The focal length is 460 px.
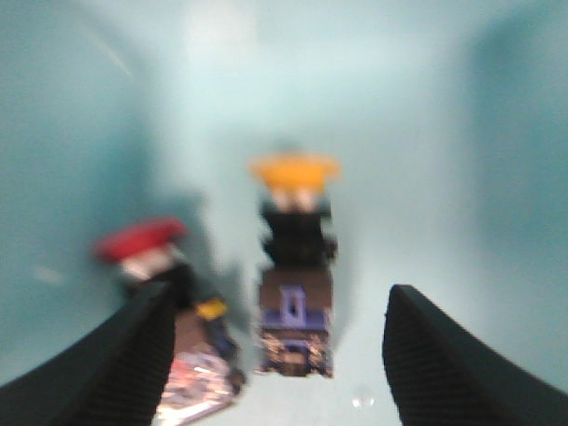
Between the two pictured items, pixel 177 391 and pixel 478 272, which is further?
pixel 478 272

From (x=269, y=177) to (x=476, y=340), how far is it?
0.124 m

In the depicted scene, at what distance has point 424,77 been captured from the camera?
8.41 inches

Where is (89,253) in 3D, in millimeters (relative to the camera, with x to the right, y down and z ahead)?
(-81, 17, 192)

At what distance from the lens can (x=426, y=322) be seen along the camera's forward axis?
0.094 metres

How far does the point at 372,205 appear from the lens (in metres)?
0.216

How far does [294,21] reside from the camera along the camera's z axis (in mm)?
201

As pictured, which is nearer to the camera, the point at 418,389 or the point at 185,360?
the point at 418,389

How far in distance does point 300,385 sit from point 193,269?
0.241 ft

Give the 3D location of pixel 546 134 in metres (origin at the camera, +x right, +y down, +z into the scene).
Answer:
(0.116, -0.034, 0.205)

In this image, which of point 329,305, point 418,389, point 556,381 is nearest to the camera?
point 418,389

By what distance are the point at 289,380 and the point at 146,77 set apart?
16.0cm

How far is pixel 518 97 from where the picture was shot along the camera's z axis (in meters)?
0.207

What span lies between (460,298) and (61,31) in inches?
7.73

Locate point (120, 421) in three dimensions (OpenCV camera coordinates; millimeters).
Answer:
(-29, 37, 82)

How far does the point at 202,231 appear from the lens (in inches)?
8.78

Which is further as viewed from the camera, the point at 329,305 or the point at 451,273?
the point at 451,273

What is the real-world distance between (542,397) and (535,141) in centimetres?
16.5

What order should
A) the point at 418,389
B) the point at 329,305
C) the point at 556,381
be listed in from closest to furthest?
1. the point at 418,389
2. the point at 329,305
3. the point at 556,381

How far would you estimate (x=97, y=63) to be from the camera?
0.623ft

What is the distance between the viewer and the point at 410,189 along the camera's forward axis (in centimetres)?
21.4

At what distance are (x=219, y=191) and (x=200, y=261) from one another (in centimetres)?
3.5

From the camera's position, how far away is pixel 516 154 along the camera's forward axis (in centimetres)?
20.7
